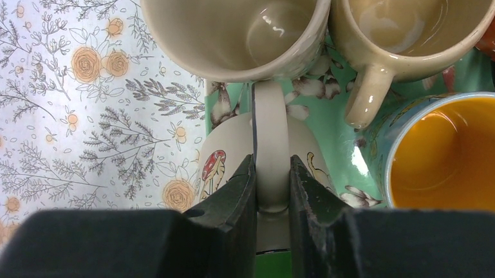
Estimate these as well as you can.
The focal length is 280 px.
- Taking image rows numbered from the bottom, is the row of the mug located at (412,15) minus the row of the handle located at (374,78) positive or negative?
- Positive.
- Scanning the photo from top to bottom, do you reach the mug located at (412,15) after the handle located at (374,78)?
- No.
- If you stood beside the camera facing the same way as the lens, which side is the mug located at (412,15) on, left or right?
- Right.
